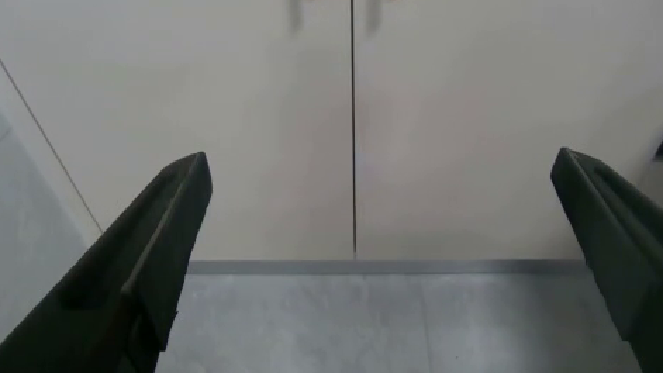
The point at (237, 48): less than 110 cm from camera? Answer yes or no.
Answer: Yes.
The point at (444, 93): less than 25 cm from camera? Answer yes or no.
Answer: No.
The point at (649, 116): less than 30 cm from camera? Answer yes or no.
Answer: No.
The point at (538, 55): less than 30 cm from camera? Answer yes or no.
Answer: No.
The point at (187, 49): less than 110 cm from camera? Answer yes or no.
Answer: Yes.
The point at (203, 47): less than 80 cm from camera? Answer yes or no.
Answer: Yes.
